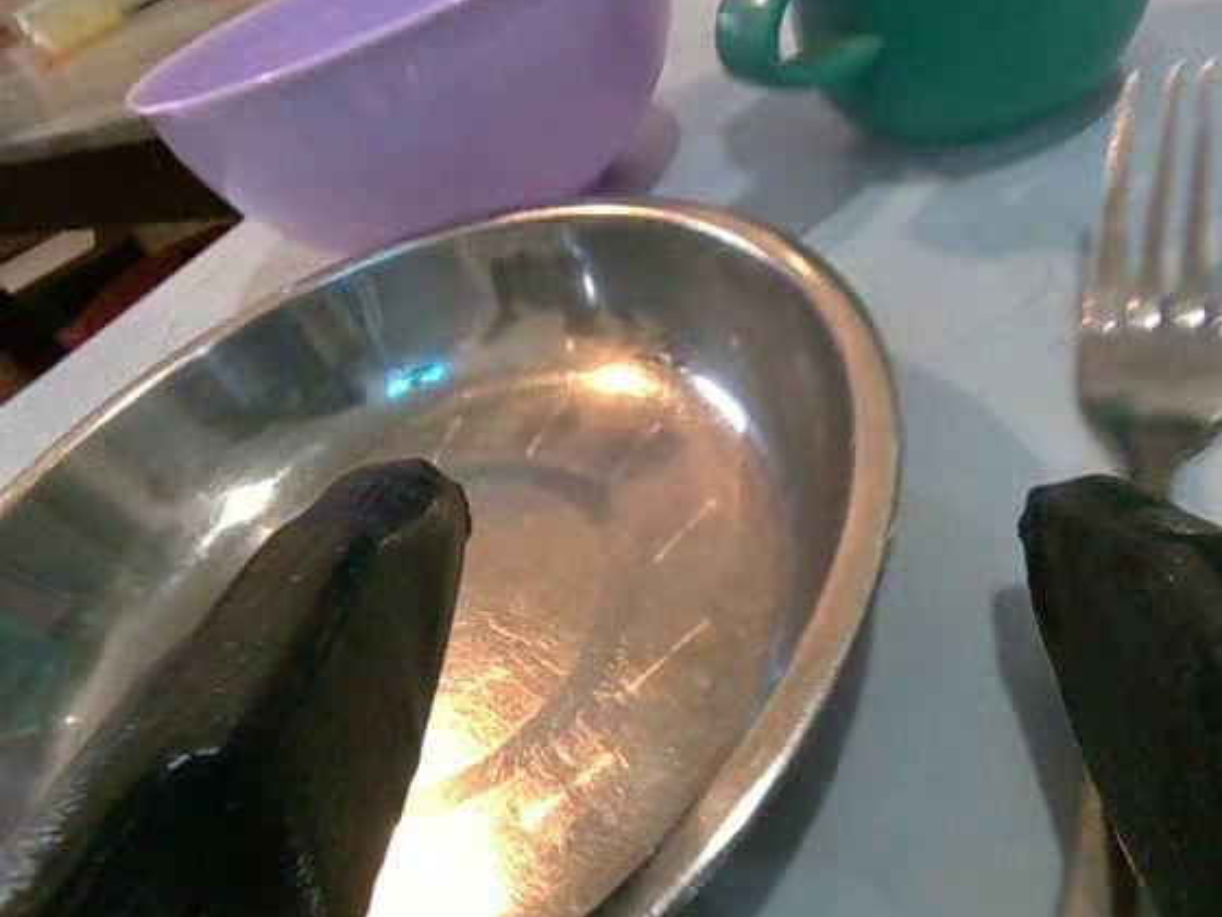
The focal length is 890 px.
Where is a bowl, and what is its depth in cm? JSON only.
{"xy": [361, 114], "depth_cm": 17.4}
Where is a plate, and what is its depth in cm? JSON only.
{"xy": [651, 391], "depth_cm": 16.1}
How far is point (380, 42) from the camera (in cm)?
16.4
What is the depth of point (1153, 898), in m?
0.079
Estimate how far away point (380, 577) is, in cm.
7.4
